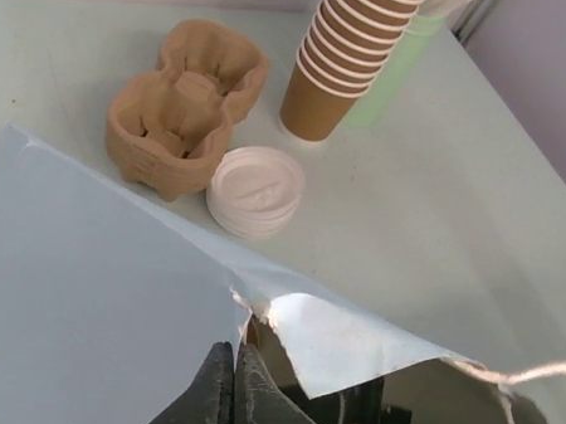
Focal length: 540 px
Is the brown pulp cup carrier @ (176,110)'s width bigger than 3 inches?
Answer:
Yes.
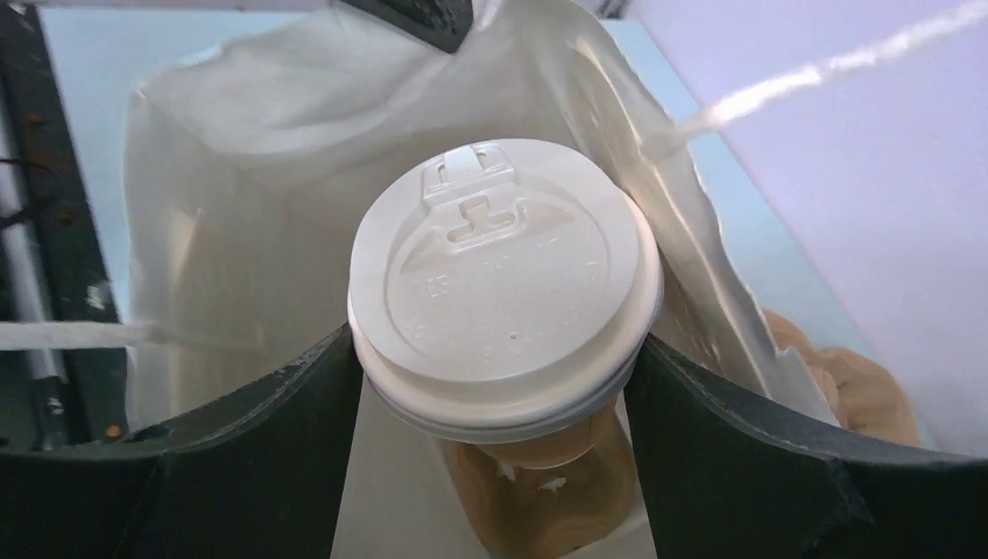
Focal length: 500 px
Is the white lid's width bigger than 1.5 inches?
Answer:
Yes.
